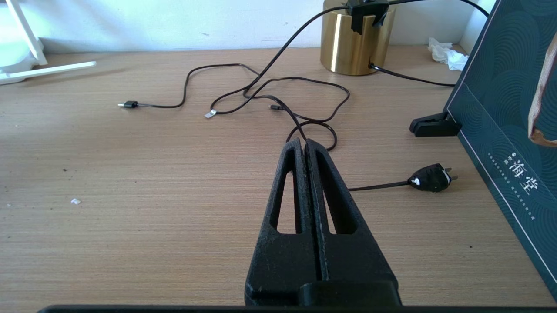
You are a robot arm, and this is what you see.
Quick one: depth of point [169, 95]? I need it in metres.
I'd say 0.487 metres.
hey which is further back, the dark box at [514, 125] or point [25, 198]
Point [25, 198], I'd say.
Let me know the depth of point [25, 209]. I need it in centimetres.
It's about 33.9 centimetres away.
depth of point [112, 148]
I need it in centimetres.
I'd say 40.3 centimetres.
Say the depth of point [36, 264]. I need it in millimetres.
Close to 291 millimetres.
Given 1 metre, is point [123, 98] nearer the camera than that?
yes
